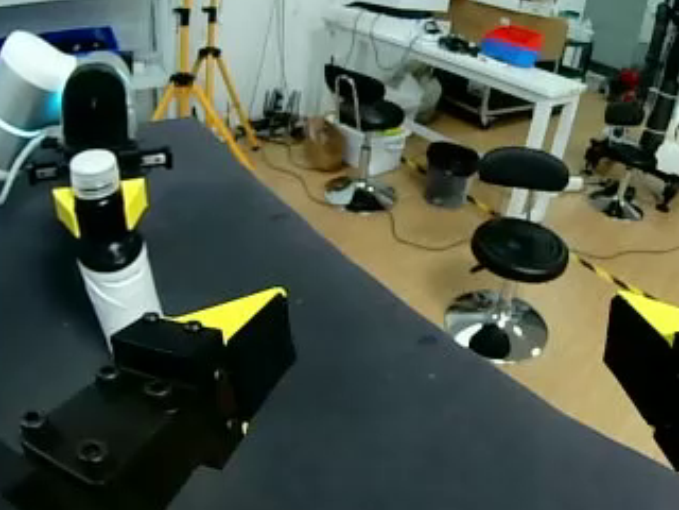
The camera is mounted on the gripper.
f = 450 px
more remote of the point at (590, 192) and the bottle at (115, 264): The point at (590, 192).
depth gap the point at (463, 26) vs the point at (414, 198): 1.4 ft.
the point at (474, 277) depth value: 5.7 ft.
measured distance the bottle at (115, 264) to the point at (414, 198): 6.6 ft.
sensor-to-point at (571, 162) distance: 8.7 ft.
